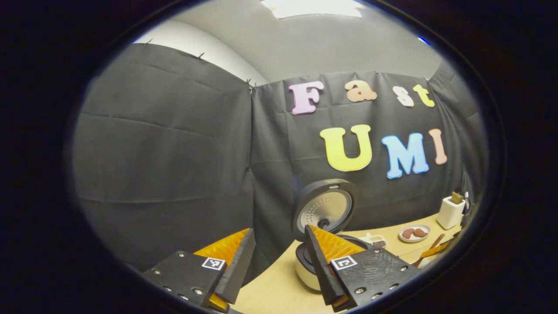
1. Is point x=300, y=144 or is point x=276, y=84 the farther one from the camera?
point x=276, y=84
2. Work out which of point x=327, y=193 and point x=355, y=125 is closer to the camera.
point x=327, y=193
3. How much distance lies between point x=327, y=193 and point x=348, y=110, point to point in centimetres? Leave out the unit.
79.4
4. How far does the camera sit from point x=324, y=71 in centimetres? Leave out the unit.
238.2
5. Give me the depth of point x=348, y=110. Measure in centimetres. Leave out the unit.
87.4
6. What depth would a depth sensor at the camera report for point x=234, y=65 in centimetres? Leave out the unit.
177.9
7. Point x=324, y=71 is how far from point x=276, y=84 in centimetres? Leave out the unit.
208.1
